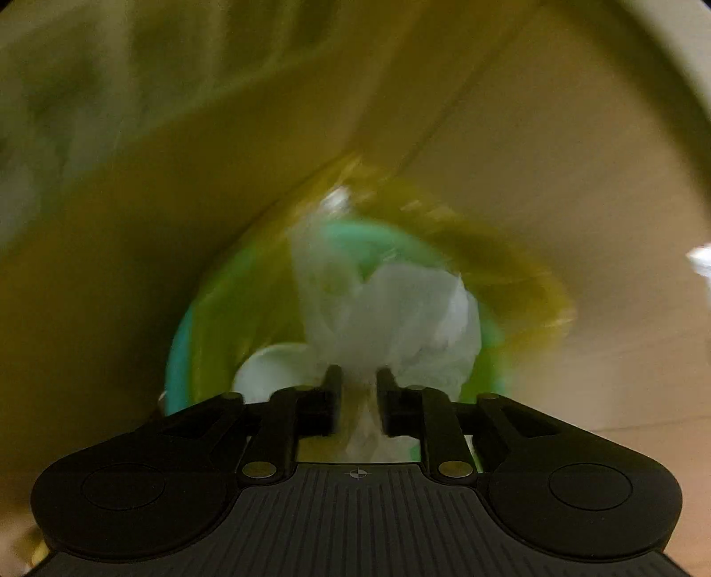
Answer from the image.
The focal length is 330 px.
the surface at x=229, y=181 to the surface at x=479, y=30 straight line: 21.3 cm
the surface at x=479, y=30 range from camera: 17.1 cm
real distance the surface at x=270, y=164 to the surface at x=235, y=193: 3.5 cm
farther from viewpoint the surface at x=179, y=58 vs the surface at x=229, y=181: The surface at x=229, y=181
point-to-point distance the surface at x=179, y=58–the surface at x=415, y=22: 19.2 cm
